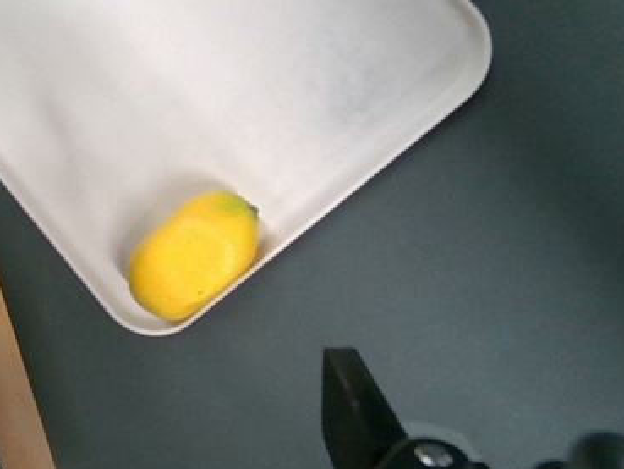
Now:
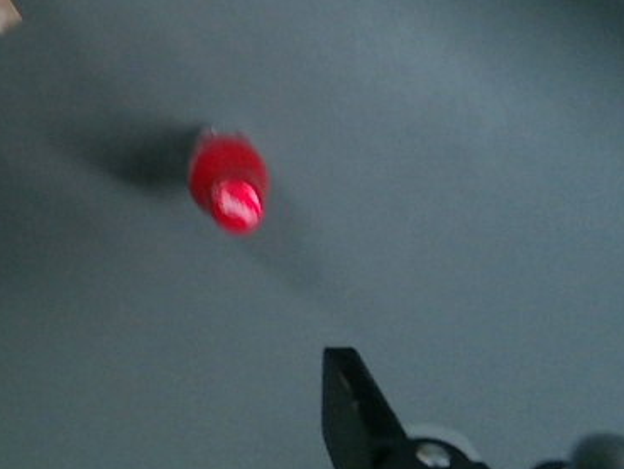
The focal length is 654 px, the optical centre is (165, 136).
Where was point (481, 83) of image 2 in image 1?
out of view
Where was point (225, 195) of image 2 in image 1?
out of view
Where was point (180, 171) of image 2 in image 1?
out of view
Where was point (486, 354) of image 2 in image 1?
out of view
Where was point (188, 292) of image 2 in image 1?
out of view
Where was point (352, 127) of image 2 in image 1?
out of view
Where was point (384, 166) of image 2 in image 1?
out of view
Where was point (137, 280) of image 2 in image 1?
out of view
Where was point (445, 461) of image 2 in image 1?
on the gripper
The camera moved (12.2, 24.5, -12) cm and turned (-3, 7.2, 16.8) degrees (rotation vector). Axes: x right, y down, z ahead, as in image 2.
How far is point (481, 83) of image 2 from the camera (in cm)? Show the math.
Match in image 1: out of view, so can't triangulate
Depth by eye ≈ 52.6 cm
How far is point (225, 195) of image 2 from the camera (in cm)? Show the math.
Match in image 1: out of view, so can't triangulate
Depth by eye ≈ 34.9 cm
